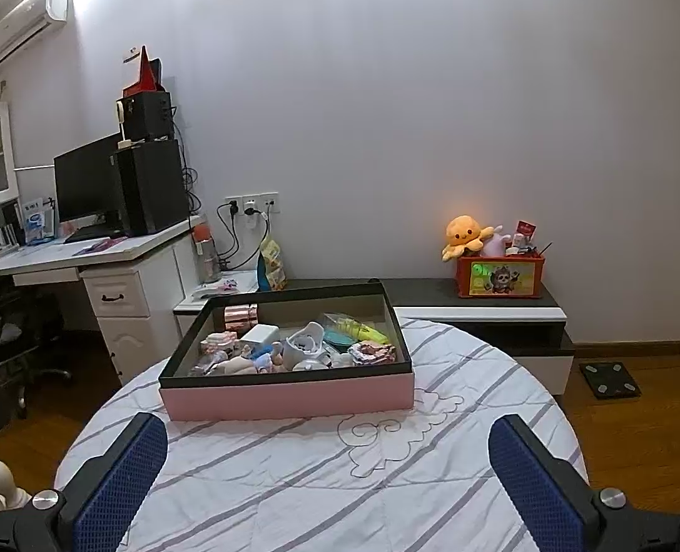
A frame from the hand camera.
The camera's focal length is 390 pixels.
The real-world distance between pixel (181, 357) and pixel (498, 277) is approximately 1.2 m.
The Euclidean distance from pixel (301, 401) to pixel (190, 271) measures 1.3 m.
Between pixel (301, 401) and pixel (137, 222), the object deeper in the scene is pixel (137, 222).
Measured from the camera, pixel (105, 167) is 1.5 m away.
From the lens, pixel (498, 277) is about 1.3 m away.
The picture puts pixel (190, 271) at a depth of 1.5 m.
